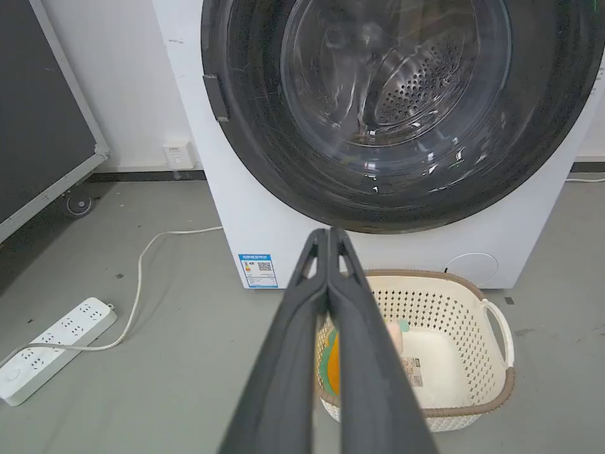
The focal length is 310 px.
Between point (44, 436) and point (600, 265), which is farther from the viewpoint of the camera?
point (600, 265)

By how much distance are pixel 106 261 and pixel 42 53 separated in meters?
0.629

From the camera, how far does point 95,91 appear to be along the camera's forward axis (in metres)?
1.072

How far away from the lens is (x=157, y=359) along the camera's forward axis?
66.9 centimetres

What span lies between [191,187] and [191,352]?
0.716 m

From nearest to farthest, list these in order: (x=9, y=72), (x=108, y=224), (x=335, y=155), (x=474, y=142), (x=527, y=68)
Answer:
(x=527, y=68) < (x=474, y=142) < (x=335, y=155) < (x=9, y=72) < (x=108, y=224)

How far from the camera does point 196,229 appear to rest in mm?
1007

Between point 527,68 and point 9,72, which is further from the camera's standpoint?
point 9,72

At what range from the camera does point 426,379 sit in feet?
1.776

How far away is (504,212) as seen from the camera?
508 millimetres

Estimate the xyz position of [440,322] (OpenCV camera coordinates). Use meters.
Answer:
(0.273, 0.192, 0.589)

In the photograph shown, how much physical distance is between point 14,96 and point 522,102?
117.4cm

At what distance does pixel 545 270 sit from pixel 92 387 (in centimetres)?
104.0

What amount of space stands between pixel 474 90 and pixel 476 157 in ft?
0.336

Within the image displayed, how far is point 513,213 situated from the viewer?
1.664 feet

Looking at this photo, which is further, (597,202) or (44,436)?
(597,202)

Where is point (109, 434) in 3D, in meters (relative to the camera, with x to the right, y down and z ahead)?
(-0.341, 0.367, 0.569)

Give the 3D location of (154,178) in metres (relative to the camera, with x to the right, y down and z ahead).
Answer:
(-0.588, -0.196, 1.282)

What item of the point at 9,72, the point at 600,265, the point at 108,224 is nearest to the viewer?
the point at 600,265

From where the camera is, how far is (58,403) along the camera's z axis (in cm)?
62.7

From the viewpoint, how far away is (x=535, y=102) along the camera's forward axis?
0.358 meters

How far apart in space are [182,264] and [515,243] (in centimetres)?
81.6

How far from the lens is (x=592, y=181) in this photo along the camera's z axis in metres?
0.930
